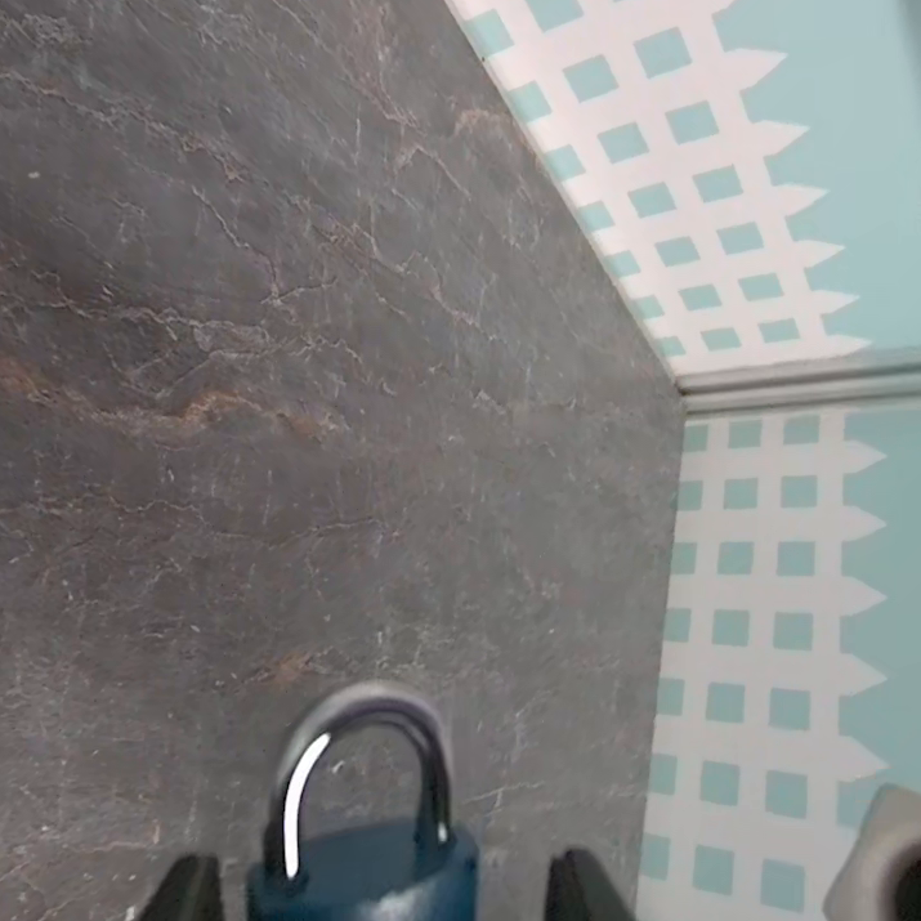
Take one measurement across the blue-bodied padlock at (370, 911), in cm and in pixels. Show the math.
Physical span: about 2.4 cm
Edges: (247, 911), (474, 911)
Apparent span = 474 - 247 = 227 px
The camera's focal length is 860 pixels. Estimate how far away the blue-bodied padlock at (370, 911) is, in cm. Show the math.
Depth = focal length * physical span / apparent span = 860 * 2.4 / 227 = 9.1 cm
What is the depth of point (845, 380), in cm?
76.6
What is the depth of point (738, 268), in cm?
71.4
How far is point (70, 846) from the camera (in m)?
0.28
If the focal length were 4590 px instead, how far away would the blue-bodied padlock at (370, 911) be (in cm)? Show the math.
Depth = focal length * physical span / apparent span = 4590 * 2.4 / 227 = 48.5 cm
